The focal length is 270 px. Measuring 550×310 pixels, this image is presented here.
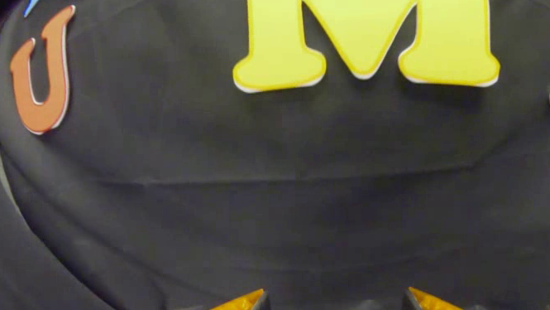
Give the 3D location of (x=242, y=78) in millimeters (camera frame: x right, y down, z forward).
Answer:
(-46, -114, 334)

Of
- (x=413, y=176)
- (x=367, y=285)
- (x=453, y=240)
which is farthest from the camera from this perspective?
(x=367, y=285)

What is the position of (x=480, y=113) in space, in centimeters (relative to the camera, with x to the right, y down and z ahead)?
(29.8, -8.6, 31.0)

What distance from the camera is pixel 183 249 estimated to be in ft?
1.859

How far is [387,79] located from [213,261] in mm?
563

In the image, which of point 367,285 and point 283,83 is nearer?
point 283,83

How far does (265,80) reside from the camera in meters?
0.331

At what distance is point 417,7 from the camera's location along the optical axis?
9.58 inches

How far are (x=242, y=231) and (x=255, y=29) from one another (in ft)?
1.323

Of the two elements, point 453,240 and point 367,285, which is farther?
point 367,285

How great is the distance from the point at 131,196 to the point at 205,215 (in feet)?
0.573

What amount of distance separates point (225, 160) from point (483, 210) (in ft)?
1.662

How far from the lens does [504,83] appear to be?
0.274 metres

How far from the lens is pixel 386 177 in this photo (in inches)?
15.52

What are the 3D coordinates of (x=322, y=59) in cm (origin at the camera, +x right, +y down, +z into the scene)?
(5.1, -13.7, 30.8)

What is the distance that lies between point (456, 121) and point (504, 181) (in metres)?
0.206

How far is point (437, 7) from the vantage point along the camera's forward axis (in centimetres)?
23.6

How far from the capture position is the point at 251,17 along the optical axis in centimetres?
28.7

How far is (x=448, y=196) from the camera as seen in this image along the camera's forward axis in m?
0.401

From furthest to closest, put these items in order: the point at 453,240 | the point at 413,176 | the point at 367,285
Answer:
the point at 367,285, the point at 453,240, the point at 413,176

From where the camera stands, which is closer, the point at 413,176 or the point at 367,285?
the point at 413,176

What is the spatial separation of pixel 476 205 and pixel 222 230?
0.514m

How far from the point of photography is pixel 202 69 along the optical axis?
335 millimetres
